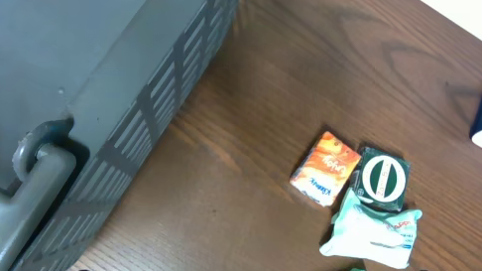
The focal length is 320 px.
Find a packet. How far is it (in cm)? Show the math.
Position in the image: (374, 234)
Edge pixels: (332, 220), (413, 245)
Apparent size = √((413 − 332)² + (245 − 220)²) = 85 px
True size ≈ 9.9 cm
Depth = focal length × true size ÷ apparent size = 320 × 9.9 ÷ 85 = 37.3 cm
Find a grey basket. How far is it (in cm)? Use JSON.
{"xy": [121, 94], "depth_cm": 10.8}
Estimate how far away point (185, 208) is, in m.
0.368
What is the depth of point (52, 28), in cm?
35.1
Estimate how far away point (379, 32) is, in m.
0.441
